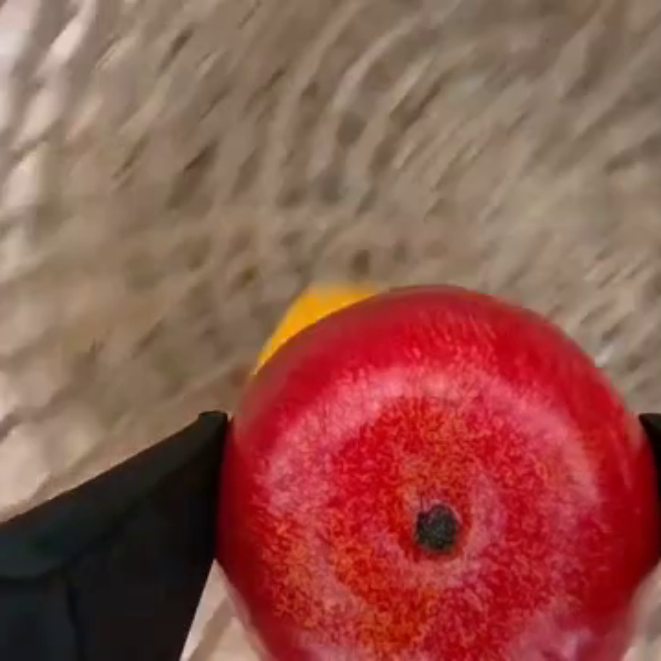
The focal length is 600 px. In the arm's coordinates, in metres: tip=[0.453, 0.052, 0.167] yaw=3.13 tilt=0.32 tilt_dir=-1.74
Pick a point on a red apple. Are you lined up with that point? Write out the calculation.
Red apple: at (439, 513)
Where the gripper would land: (442, 435)
Gap right in the picture ≈ -0.005 m
Gap up in the picture ≈ -0.005 m
Picture right, in the arm's axes = (cos(yaw), sin(yaw)) = (cos(3.13), sin(3.13)) = (-1.000, 0.012)
Picture up, in the arm's axes = (-sin(yaw), cos(yaw)) = (-0.012, -1.000)
Move = gap right × picture right + gap up × picture up = -0.005 × (-1.000, 0.012) + (-0.005) × (-0.012, -1.000) = (0.005, 0.005) m
Target = tip + move = (0.453, 0.052) + (0.005, 0.005) = (0.458, 0.057) m
Length of the move = √(0.005² + 0.005²) = 0.007 m
Lined up (within 0.02 m)? 0.007 < 0.02, so yes
